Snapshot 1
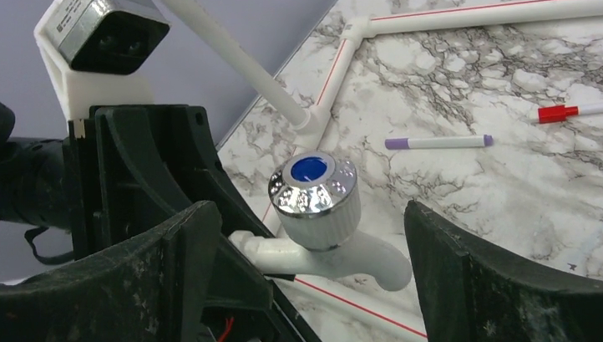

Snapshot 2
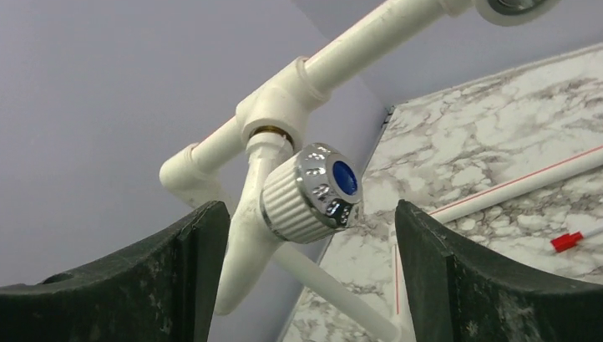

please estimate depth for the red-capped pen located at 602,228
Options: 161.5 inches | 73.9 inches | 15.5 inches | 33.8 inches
15.5 inches
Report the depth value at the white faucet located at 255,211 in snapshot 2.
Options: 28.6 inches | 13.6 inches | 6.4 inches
6.4 inches
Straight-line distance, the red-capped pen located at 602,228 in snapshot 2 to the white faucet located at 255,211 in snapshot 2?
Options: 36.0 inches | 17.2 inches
17.2 inches
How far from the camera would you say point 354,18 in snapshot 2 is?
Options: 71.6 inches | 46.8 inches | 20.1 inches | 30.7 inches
30.7 inches
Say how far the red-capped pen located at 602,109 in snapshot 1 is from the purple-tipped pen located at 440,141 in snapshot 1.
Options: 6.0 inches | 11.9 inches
6.0 inches
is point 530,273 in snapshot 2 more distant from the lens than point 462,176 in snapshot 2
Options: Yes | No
No
